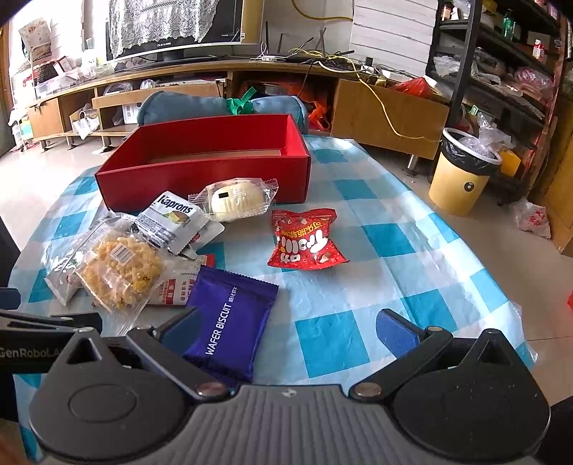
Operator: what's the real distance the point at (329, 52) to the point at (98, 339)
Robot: 1339 mm.
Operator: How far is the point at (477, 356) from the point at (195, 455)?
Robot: 81 mm.
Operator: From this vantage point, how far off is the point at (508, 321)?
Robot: 219 mm.
